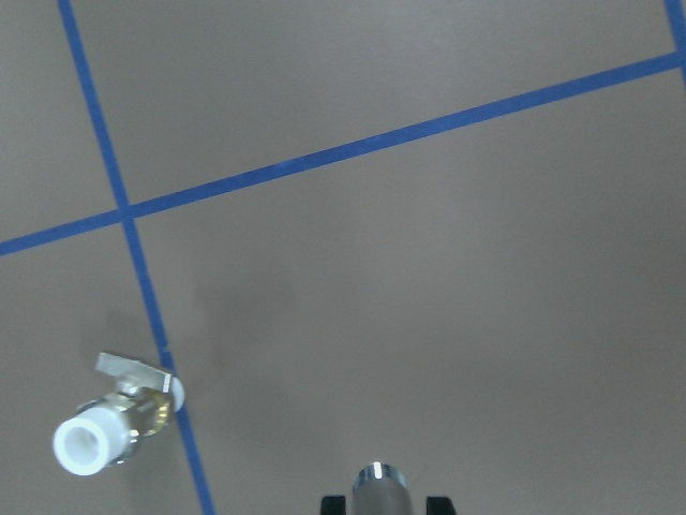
Is the spot at (549,388) nearer the camera than the spot at (39,402), or is it the reverse? -> The spot at (549,388) sits closer.
From the camera, how far is the spot at (443,479)? -> I'd estimate 13.4 inches.
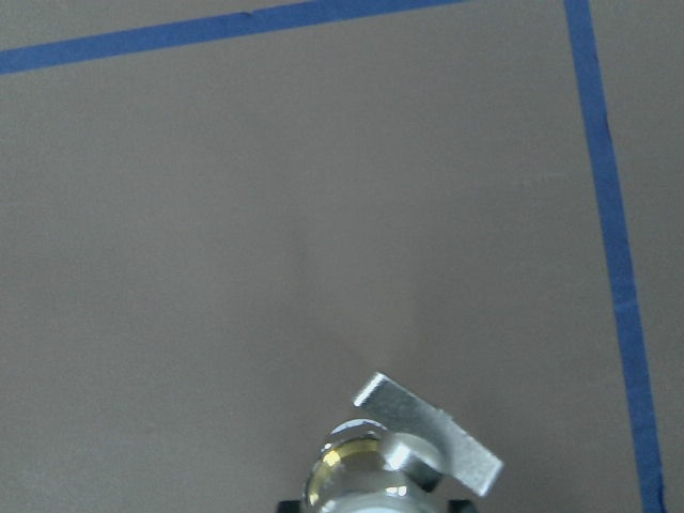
From the camera, how far is the spot at (599,288)? -> I'd estimate 8.7 inches.
